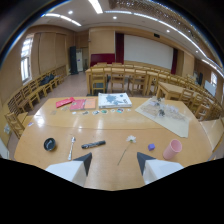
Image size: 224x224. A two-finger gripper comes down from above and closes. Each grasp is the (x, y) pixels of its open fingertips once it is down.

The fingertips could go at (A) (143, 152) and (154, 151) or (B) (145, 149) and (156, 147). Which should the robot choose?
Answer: B

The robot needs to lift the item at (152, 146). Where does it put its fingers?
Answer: [[146, 144], [154, 150]]

